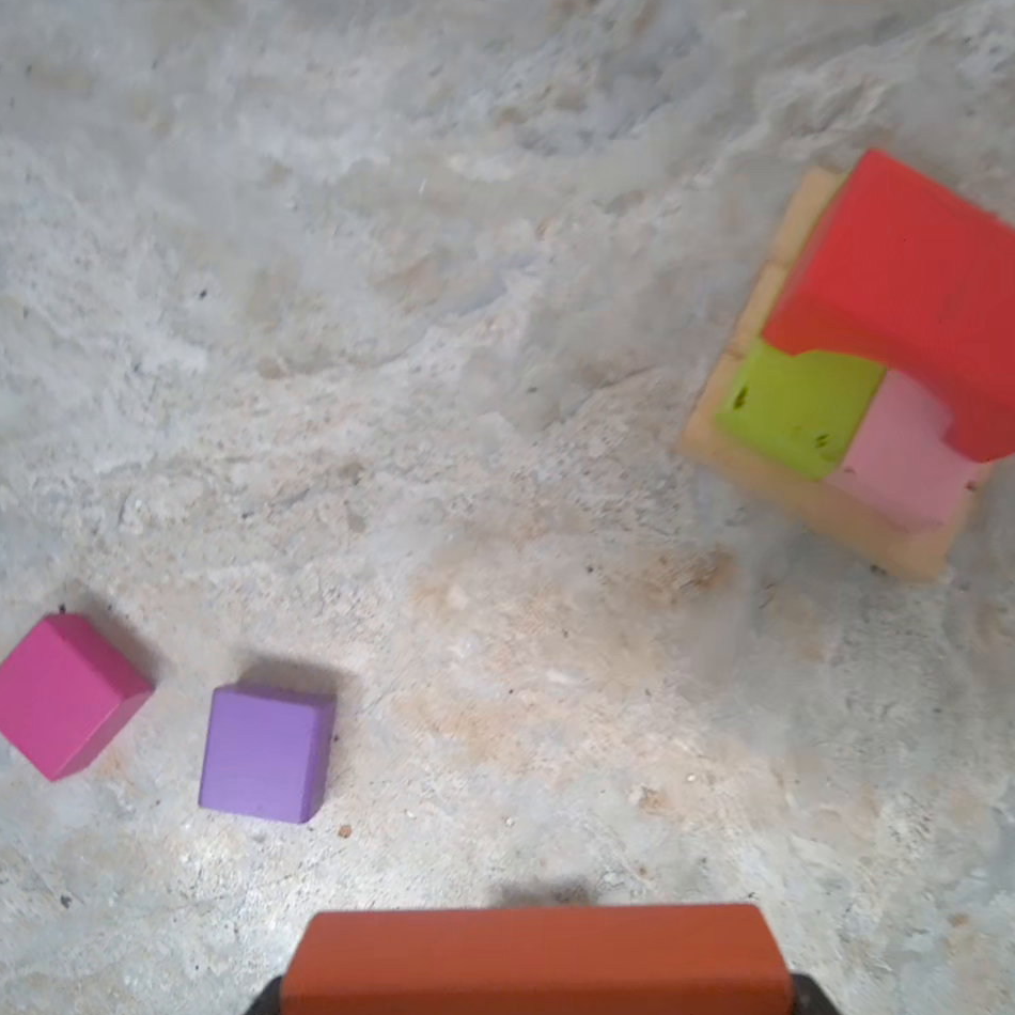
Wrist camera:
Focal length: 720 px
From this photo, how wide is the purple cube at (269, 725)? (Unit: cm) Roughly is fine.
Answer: 3cm.
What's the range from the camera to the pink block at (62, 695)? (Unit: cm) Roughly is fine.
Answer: 19cm.
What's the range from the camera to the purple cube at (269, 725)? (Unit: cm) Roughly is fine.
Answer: 19cm.
